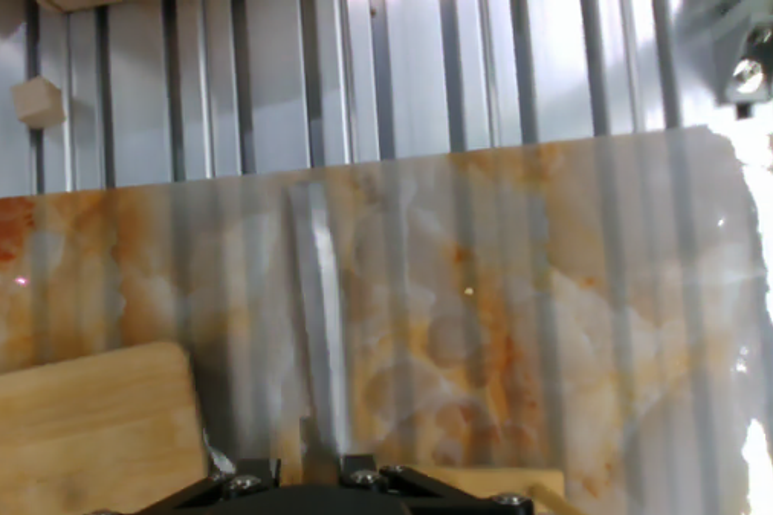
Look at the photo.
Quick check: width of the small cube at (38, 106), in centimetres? 2.5 centimetres.
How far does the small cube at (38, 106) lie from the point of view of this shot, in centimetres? 38.2 centimetres.
